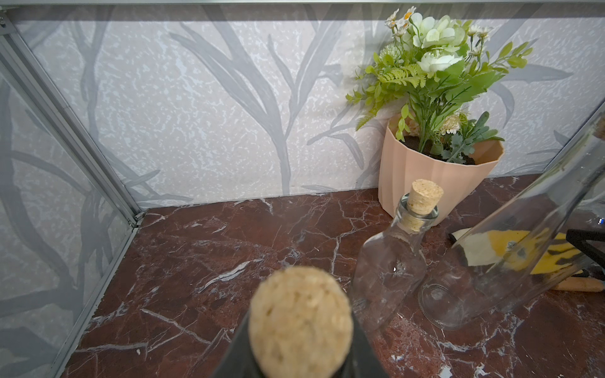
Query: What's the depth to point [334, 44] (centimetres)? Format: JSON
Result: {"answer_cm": 39}
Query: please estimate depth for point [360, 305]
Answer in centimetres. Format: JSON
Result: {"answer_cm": 27}
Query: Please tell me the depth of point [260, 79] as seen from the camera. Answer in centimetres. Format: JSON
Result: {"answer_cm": 41}
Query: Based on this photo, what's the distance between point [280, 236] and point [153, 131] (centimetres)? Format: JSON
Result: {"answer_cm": 33}
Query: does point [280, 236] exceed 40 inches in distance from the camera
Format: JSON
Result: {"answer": false}
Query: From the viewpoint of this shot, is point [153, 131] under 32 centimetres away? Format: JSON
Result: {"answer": false}
